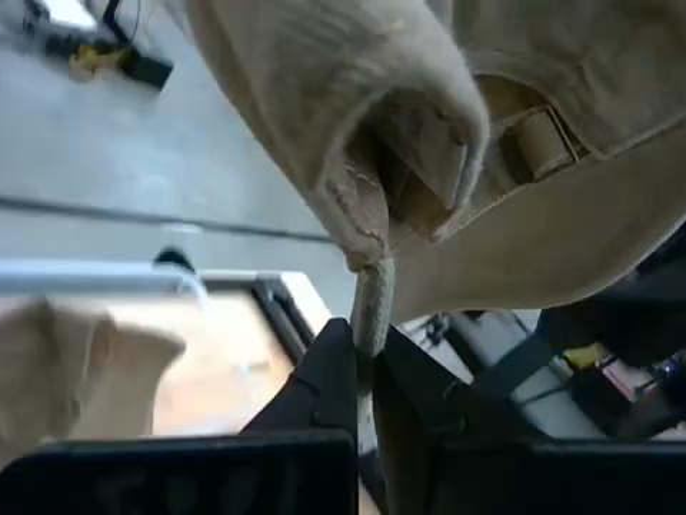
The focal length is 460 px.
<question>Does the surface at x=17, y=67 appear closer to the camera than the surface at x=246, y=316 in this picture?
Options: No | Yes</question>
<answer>No</answer>
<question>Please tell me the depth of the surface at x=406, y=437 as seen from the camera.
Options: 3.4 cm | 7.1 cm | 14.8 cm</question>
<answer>7.1 cm</answer>
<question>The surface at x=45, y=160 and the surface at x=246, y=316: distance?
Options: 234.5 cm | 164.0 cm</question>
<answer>164.0 cm</answer>
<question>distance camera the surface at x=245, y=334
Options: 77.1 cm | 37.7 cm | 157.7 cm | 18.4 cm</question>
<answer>77.1 cm</answer>
